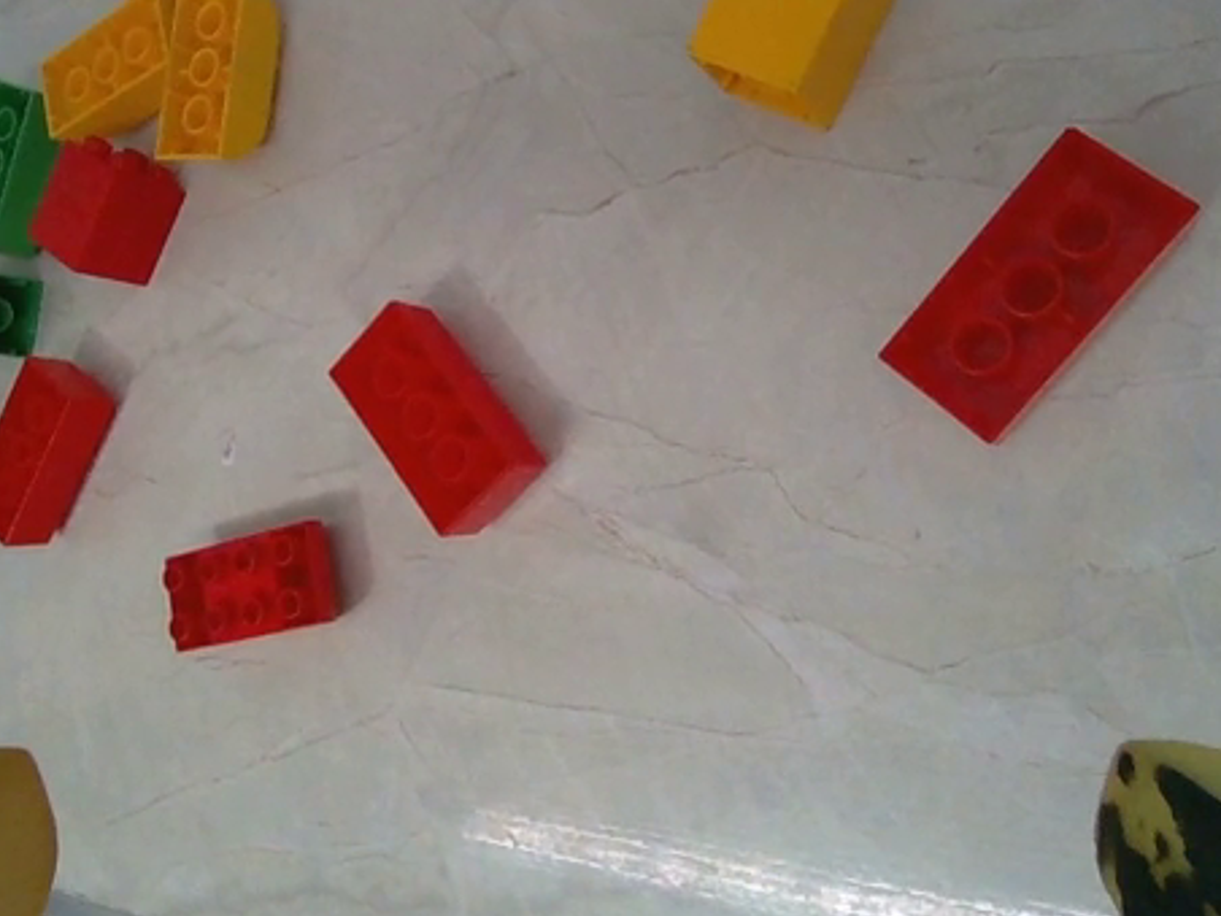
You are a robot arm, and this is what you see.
For a 1.9 centimetres opening, is the small red lego at pixel [263, 584] narrow enough?
[a] No
[b] Yes
a
